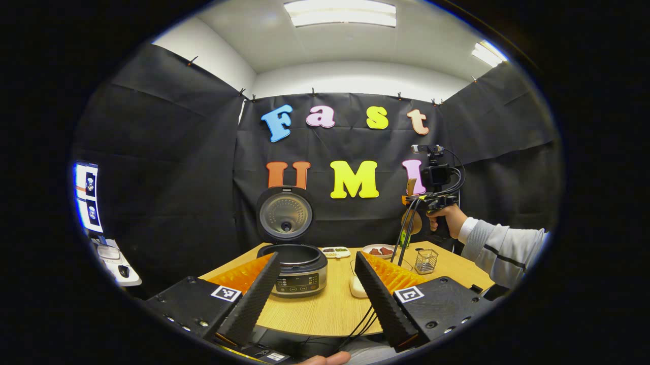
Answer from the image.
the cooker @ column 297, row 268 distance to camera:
15.4 in
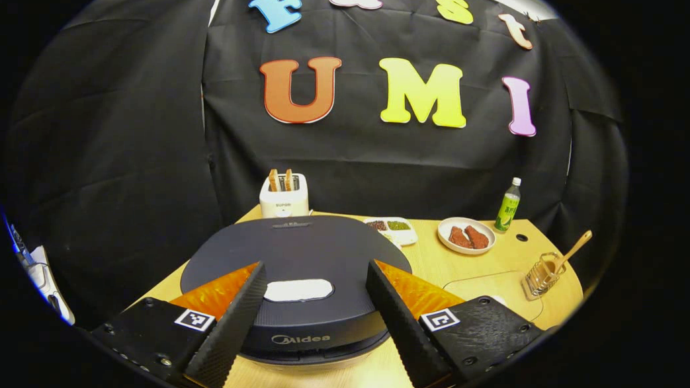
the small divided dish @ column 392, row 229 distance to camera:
25.9 in
